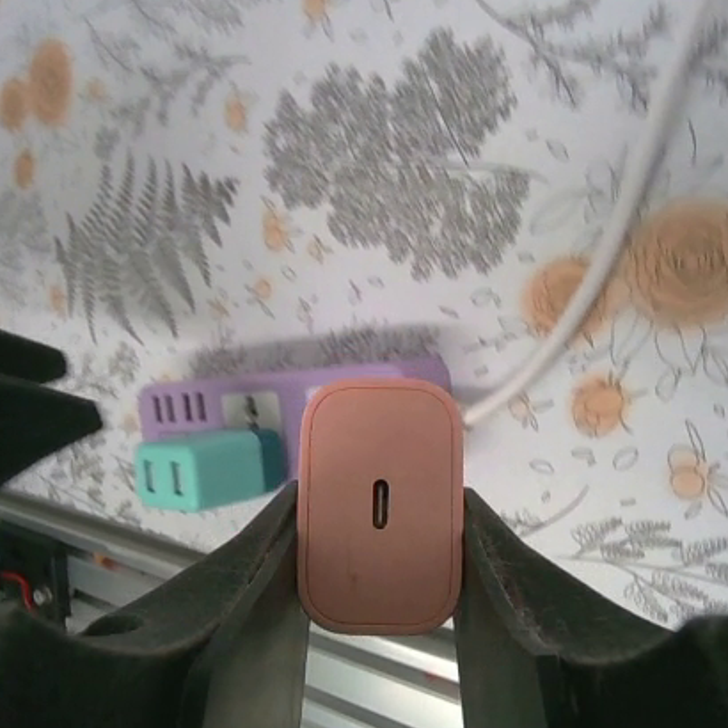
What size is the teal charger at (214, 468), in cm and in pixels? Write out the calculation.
Actual size ≈ 5.8 cm
Opposite edges: (137, 483), (284, 455)
Size in pixels = √((284 - 137)² + (483 - 455)²) = 150 px
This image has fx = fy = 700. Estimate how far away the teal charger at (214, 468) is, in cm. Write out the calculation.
Depth = focal length · actual size / size in pixels = 700 · 5.8 / 150 = 27.1 cm
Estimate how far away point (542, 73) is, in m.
0.238
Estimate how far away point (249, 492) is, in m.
0.272
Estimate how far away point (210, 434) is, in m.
0.276
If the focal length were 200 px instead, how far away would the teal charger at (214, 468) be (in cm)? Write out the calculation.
Depth = focal length · actual size / size in pixels = 200 · 5.8 / 150 = 7.7 cm
